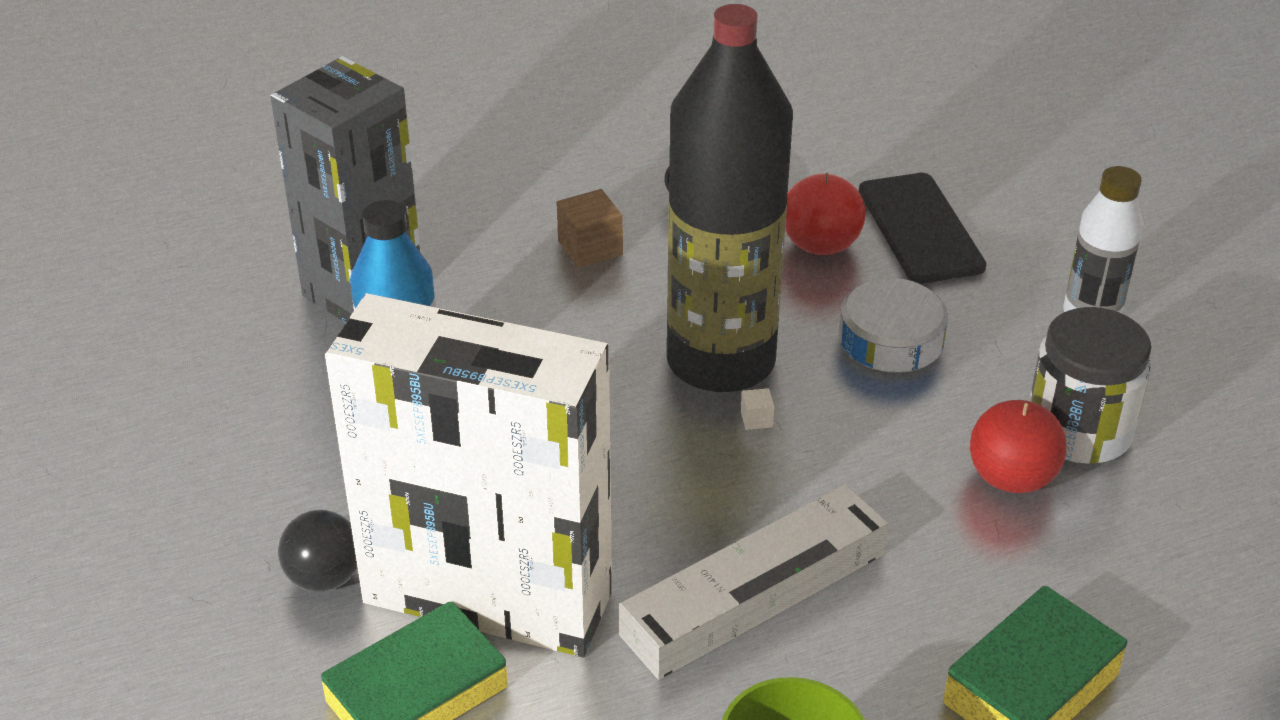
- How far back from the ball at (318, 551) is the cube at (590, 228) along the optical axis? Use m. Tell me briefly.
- Depth difference is 0.3 m.
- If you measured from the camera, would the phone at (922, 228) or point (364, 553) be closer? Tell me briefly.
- Point (364, 553), it seems.
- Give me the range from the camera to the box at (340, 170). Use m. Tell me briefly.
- 1.3 m from the camera.
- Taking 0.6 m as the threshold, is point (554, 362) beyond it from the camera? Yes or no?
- yes
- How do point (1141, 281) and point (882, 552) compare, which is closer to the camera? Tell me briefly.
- Point (882, 552) is nearer.
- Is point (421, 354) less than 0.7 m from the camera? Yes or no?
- no
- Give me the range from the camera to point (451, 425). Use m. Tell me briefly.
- Depth: 1.1 m.
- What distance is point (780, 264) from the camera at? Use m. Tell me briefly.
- I'd estimate 1.3 m.
